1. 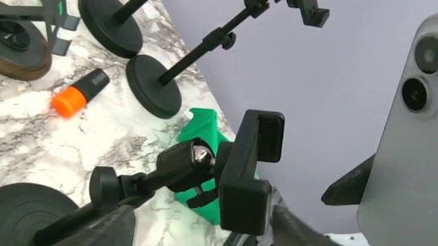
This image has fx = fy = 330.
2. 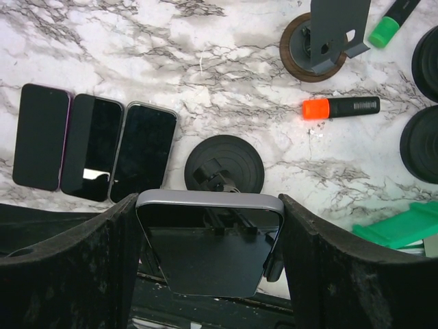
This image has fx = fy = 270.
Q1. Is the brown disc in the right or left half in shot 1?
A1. Left.

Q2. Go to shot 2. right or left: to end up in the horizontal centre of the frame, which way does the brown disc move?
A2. Left.

